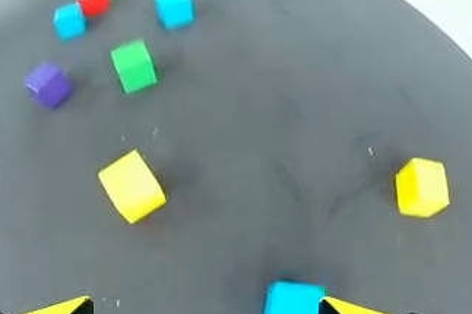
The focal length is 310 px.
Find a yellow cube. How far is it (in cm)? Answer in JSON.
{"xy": [135, 190], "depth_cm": 18.7}
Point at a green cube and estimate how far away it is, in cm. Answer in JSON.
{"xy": [135, 66], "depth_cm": 23.3}
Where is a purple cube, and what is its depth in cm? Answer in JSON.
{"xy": [47, 81], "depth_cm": 23.2}
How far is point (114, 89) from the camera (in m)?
0.260
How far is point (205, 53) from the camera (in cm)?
27.3
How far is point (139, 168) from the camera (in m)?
0.193
